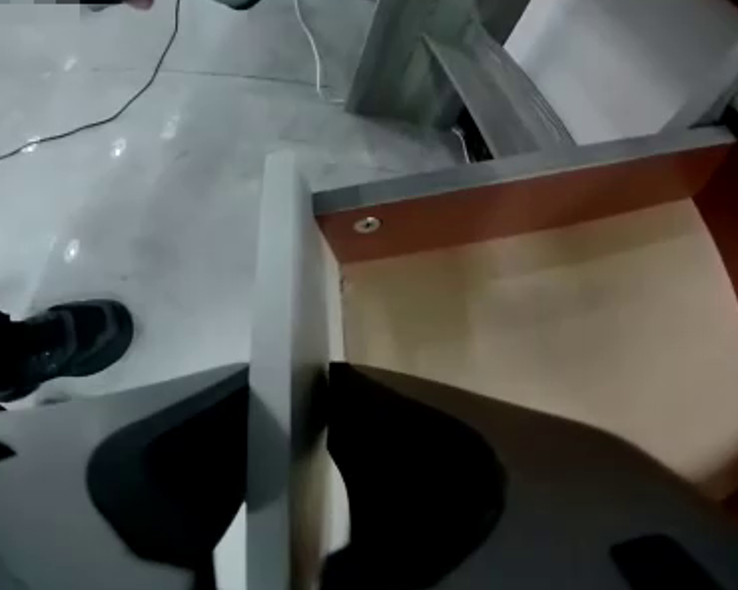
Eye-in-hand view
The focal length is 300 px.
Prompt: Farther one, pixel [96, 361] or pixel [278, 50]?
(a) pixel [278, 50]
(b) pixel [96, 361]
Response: a

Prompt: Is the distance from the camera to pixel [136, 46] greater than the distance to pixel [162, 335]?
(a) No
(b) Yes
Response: b

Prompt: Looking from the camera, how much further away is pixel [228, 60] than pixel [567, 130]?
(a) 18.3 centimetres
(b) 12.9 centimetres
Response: a

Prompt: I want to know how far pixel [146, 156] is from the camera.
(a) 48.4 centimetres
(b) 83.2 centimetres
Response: a

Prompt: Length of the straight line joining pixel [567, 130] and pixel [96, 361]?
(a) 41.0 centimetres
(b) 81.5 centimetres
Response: b

